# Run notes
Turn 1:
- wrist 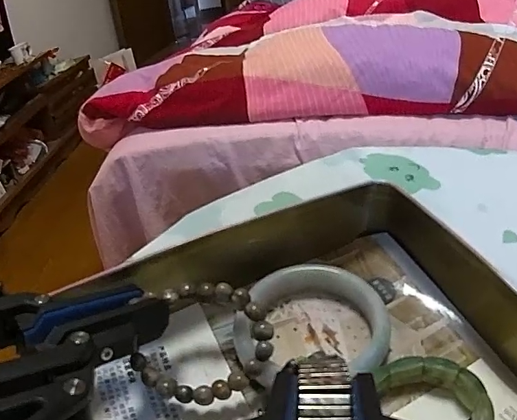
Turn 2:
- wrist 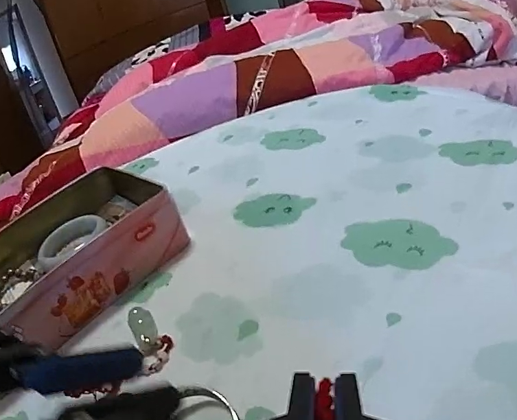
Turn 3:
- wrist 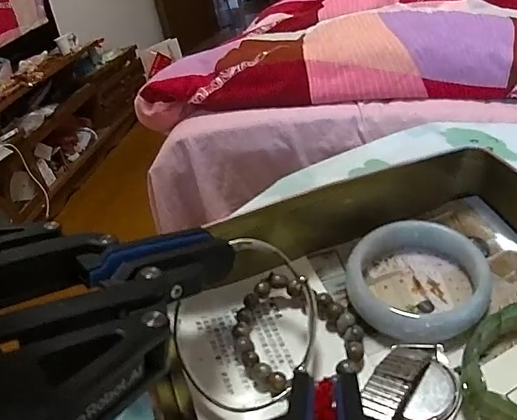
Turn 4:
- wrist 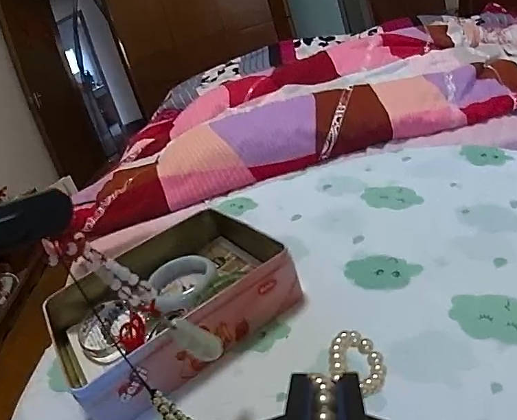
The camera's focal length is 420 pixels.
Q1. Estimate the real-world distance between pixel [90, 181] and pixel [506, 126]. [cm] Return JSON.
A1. {"answer_cm": 358.2}

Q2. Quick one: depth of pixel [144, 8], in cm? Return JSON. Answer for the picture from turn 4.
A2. {"answer_cm": 300.5}

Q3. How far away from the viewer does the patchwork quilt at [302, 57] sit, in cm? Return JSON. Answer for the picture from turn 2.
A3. {"answer_cm": 99.5}

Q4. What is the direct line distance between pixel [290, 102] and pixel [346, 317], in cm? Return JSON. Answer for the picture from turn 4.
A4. {"answer_cm": 81.5}

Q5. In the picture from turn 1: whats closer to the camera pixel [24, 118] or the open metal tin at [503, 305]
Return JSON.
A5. {"answer": "open metal tin at [503, 305]"}

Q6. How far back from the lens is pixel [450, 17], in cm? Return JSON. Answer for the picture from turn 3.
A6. {"answer_cm": 70.2}

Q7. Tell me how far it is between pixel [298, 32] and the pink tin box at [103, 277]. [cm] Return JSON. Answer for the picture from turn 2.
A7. {"answer_cm": 108.7}

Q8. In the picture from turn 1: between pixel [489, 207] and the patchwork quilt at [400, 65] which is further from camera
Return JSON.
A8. {"answer": "patchwork quilt at [400, 65]"}

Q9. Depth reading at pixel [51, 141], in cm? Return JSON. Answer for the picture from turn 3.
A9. {"answer_cm": 172.0}

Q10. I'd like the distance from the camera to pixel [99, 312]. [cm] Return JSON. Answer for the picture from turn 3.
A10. {"answer_cm": 11.1}

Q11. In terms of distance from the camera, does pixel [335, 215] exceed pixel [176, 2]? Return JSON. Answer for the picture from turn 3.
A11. {"answer": false}

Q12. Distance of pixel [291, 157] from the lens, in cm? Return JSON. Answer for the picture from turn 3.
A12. {"answer_cm": 75.9}

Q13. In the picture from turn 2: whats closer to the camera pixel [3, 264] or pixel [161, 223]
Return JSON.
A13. {"answer": "pixel [161, 223]"}

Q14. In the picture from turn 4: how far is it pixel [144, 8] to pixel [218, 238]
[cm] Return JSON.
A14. {"answer_cm": 317.3}

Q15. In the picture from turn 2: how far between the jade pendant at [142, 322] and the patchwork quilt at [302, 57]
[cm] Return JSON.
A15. {"answer_cm": 88.8}

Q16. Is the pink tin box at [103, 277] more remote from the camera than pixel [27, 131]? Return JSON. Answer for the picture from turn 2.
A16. {"answer": false}

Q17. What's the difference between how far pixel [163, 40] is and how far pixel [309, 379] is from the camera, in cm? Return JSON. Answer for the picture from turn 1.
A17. {"answer_cm": 355.0}

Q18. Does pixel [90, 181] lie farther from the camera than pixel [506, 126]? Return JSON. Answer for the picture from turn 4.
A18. {"answer": true}

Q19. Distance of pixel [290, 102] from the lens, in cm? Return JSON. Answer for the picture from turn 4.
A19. {"answer_cm": 103.2}

